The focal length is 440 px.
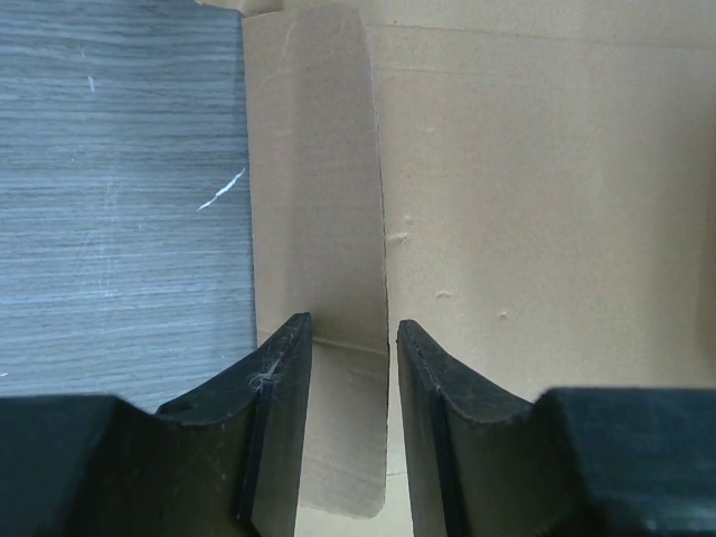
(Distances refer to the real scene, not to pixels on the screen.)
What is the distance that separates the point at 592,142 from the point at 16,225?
242 mm

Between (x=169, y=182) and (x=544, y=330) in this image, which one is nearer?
(x=169, y=182)

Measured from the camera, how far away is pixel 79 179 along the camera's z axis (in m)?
0.162

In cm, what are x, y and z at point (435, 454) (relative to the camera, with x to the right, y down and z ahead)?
(1.4, 3.2, 7.6)

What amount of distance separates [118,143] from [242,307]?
8.2 cm

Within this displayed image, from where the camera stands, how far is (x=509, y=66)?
6.99 inches

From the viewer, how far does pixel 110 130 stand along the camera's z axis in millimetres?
157

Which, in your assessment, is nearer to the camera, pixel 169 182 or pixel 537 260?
pixel 169 182

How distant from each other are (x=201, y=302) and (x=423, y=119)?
0.123 meters

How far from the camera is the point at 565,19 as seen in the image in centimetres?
17.5

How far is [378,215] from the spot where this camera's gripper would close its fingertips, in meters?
0.038

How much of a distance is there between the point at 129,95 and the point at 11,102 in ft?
0.124

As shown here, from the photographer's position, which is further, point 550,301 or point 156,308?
point 550,301

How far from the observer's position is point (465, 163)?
18.9cm

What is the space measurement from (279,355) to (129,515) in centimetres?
6.5

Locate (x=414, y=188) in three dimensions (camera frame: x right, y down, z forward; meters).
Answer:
(0.024, -0.035, 0.189)

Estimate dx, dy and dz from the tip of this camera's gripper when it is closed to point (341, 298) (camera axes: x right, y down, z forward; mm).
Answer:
(-4, -7, 8)

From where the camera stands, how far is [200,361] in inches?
8.13

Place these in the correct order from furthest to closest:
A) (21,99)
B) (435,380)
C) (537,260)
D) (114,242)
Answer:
(537,260), (114,242), (21,99), (435,380)

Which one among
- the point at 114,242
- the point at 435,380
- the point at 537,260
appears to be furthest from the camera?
the point at 537,260

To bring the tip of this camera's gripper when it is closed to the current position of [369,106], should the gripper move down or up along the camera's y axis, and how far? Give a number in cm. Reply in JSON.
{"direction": "up", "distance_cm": 7.4}

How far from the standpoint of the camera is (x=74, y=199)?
165 millimetres

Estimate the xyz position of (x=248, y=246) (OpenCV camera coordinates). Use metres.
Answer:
(-0.047, -0.010, 0.187)

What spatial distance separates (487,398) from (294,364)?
1.95 inches

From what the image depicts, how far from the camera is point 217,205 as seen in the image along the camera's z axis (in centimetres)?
17.7

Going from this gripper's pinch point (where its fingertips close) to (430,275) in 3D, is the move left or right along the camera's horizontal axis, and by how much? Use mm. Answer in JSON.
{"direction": "right", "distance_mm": 36}

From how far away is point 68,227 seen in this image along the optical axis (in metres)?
0.169
